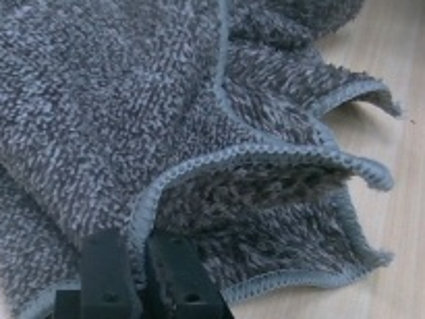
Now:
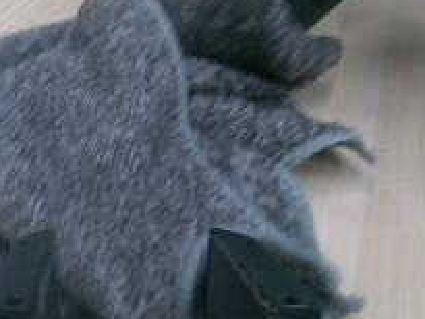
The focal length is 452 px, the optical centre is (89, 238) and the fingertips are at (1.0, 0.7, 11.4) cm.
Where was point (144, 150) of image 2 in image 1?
[180, 99]
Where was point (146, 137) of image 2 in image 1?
[184, 88]
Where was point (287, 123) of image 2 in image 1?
[316, 71]
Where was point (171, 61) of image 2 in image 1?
[216, 15]
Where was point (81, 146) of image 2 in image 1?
[114, 88]
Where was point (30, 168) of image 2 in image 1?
[54, 107]
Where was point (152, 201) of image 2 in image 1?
[179, 154]
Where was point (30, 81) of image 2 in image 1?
[63, 13]
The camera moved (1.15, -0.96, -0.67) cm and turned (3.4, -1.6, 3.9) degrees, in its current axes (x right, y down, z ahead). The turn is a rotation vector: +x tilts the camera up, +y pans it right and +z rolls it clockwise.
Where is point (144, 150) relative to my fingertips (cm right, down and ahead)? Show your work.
Same point in image 1: (180, 99)
Lens distortion: small
Without the rotation = (180, 99) rotated by (-3.4, 1.6, -3.9) degrees = (183, 121)
Shift in x = 183 - 144 = 39 px
Pixels from centre = 183 - 89 = 94 px
Depth = (focal length · move right - pixels from centre · move ahead) / shift = (452 · 1.15 - 94 · (-0.67)) / 39 = (519.8 - (-62.98)) / 39 = 582.78 / 39 = 14.9 cm
Right of the camera = (x - centre x) · depth / focal length = (144 - 89) · 14.9 / 452 = 1.8 cm
Down from the camera = (y - centre y) · depth / focal length = (150 - 238) · 14.9 / 452 = -2.9 cm
From the fingertips = (right, down, depth) - fingertips = (1.8, -2.9, 14.9) - (1.0, 0.7, 11.4) = (0.8, -3.6, 3.5) cm
Between the fingers? no
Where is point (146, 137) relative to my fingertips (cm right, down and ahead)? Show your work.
Same point in image 1: (184, 88)
Lens distortion: small
Without the rotation = (184, 88) rotated by (-3.4, 1.6, -3.9) degrees = (186, 110)
Shift in x = 186 - 146 = 40 px
Pixels from centre = 186 - 89 = 97 px
Depth = (focal length · move right - pixels from centre · move ahead) / shift = (452 · 1.15 - 97 · (-0.67)) / 40 = (519.8 - (-64.99)) / 40 = 584.79 / 40 = 14.6 cm
Right of the camera = (x - centre x) · depth / focal length = (146 - 89) · 14.6 / 452 = 1.8 cm
Down from the camera = (y - centre y) · depth / focal length = (137 - 238) · 14.6 / 452 = -3.3 cm
From the fingertips = (right, down, depth) - fingertips = (1.8, -3.3, 14.6) - (1.0, 0.7, 11.4) = (0.8, -4.0, 3.2) cm
Between the fingers? no
